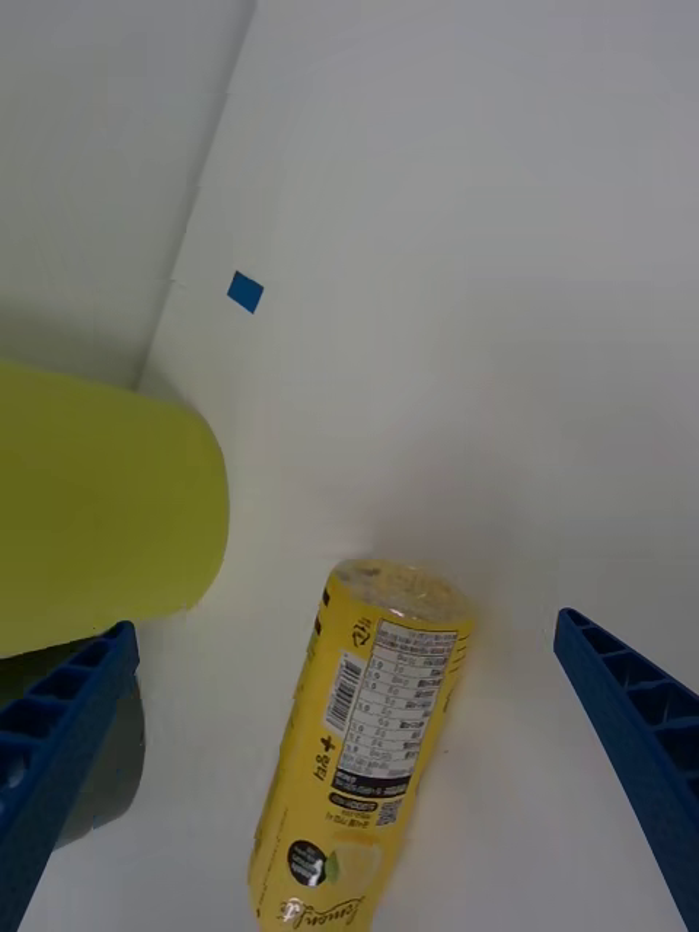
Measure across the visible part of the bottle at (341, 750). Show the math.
True size ~ 5.9 cm
Edges: (284, 734), (422, 773)
Apparent size = sqrt((422 - 284)**2 + (773 - 734)**2) = 143 px
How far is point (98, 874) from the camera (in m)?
0.47
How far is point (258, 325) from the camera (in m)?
0.37
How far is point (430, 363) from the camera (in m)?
0.28
